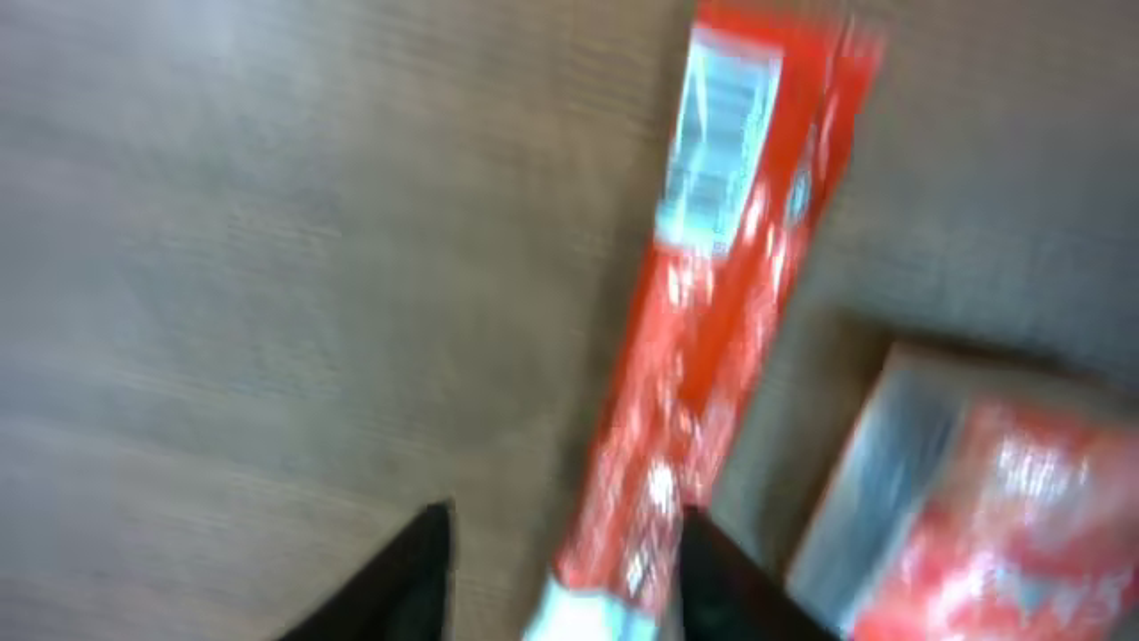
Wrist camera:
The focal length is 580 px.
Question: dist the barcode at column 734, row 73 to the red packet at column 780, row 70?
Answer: 0.008 metres

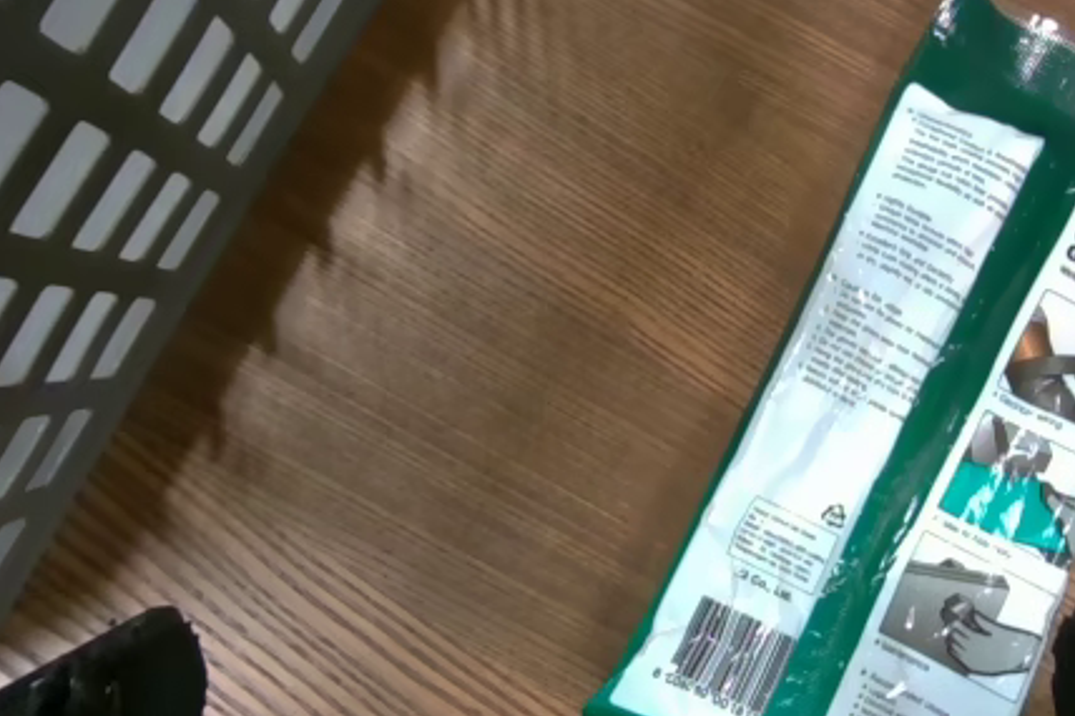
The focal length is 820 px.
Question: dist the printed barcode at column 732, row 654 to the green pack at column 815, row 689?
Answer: 0.031 metres

